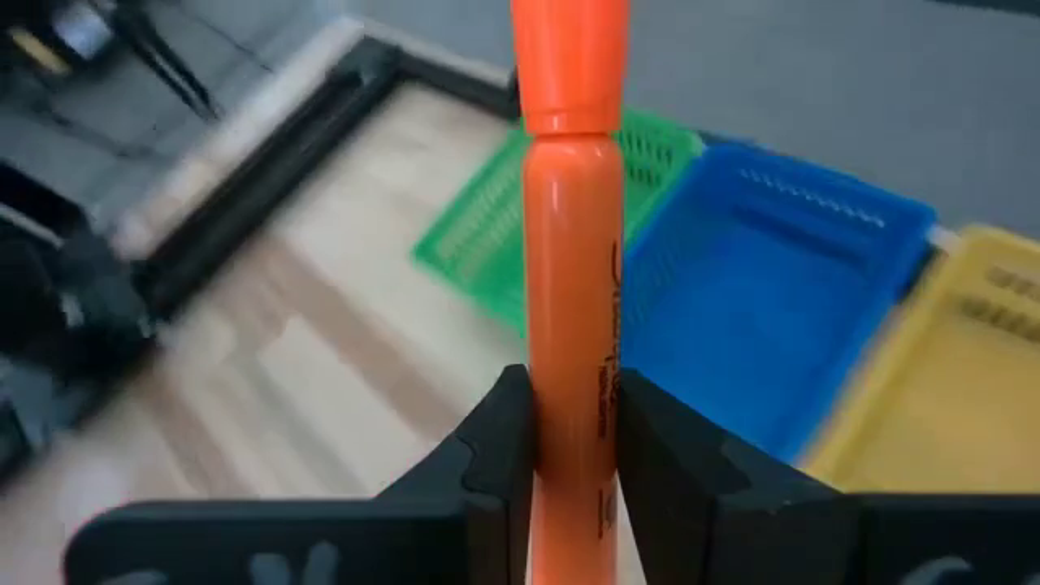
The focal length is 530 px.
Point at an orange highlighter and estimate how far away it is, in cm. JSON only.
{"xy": [569, 31], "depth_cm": 7.6}
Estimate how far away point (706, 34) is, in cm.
158.6
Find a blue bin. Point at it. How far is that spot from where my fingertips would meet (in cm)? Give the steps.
Where the fingertips would meet: pixel (573, 384), depth ≈ 10.9 cm
Blue bin: pixel (774, 257), depth ≈ 30.4 cm
Forward = object depth - fingertip depth = 30.4 - 10.9 = 19.5 cm
Right of the fingertips ≈ 13.5 cm
Down from the fingertips ≈ -4.0 cm
Distance = √(forward² + right² + down²) = √(19.5² + 13.5² + (-4.0)²) = 24.1 cm
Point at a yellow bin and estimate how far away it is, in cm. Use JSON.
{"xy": [933, 428], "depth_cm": 24.2}
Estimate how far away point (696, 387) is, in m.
0.286
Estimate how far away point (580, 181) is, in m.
0.080
